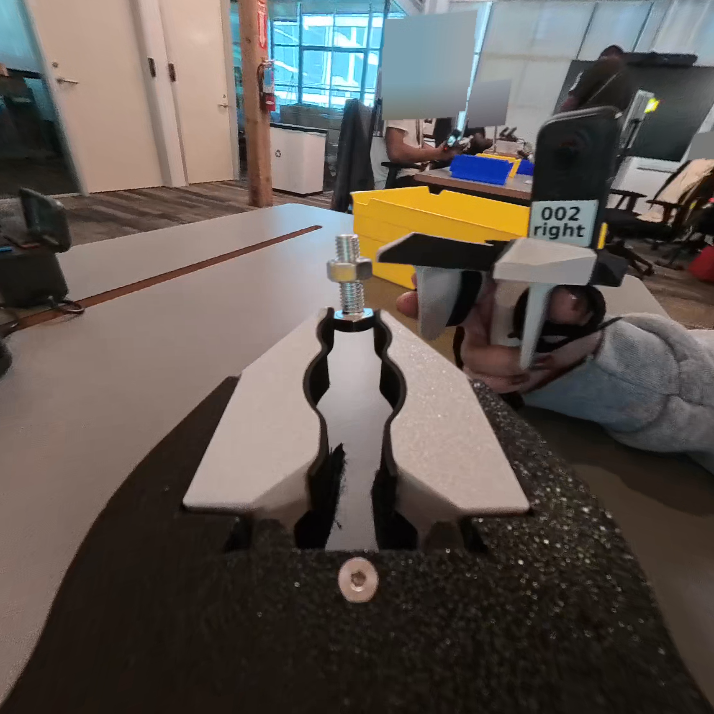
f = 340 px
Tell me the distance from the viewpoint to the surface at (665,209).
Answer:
roughly 302.7 cm
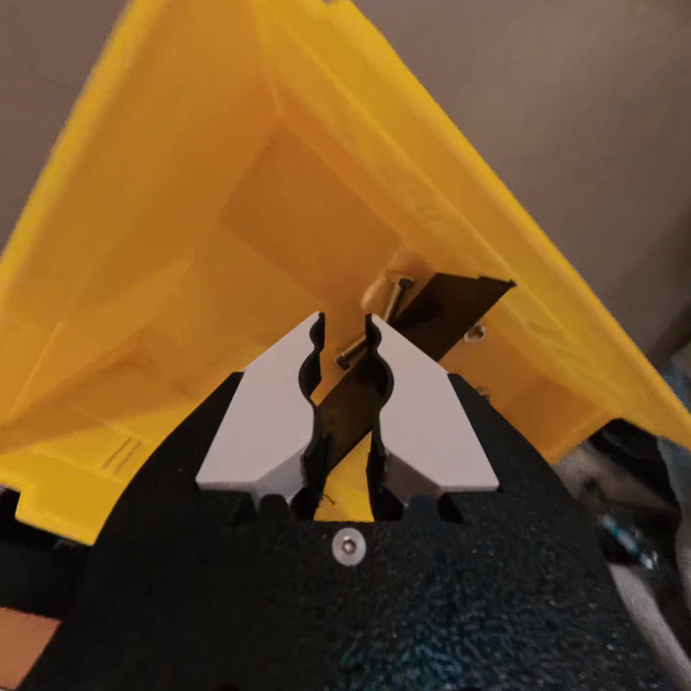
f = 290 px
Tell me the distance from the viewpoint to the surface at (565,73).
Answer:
roughly 16.7 cm
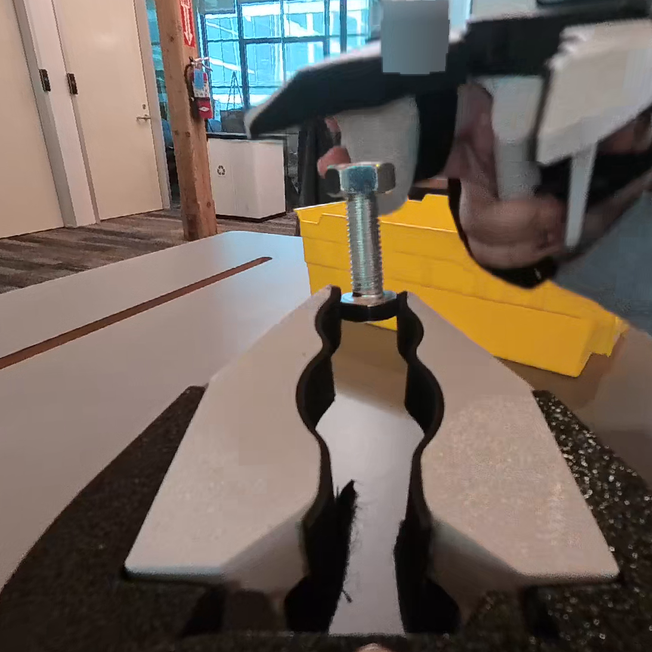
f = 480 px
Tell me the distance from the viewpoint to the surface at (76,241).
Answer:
roughly 386.8 cm
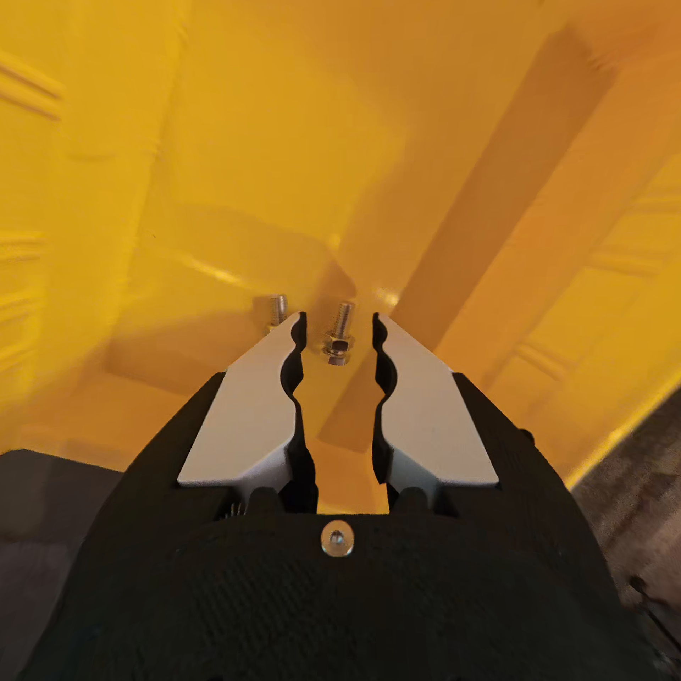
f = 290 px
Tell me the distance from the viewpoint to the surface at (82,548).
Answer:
roughly 5.3 cm
